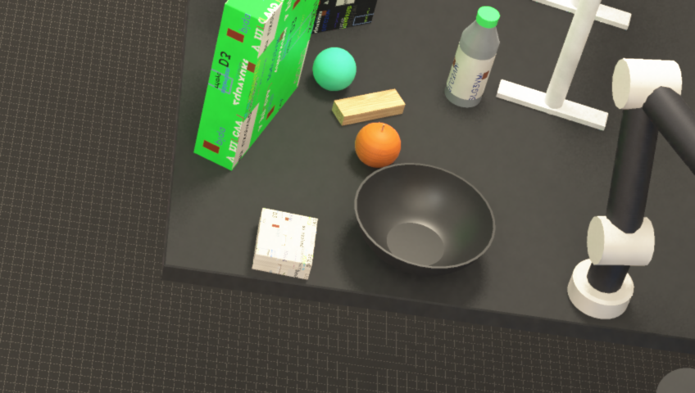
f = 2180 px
Of the block located at x=368, y=106 and the surface at x=89, y=98, the shallower in depth is the block located at x=368, y=106.
By my estimate, the ball located at x=334, y=69 is 3.00 m from the camera.
From the surface at x=82, y=187 to the box located at x=284, y=243 it is 1.20 m.
From the viewpoint of this photo, the surface at x=484, y=230 is 2.85 m away.
A straight line from the block located at x=368, y=106 to the surface at x=557, y=92 would be 0.28 m long.
From the lens, the box located at x=284, y=243 is about 2.78 m away.
From where the picture was taken, the surface at x=292, y=308 is about 3.81 m away.
Measured from the camera, the farther of the surface at x=82, y=187 and the surface at x=467, y=194 is the surface at x=82, y=187.
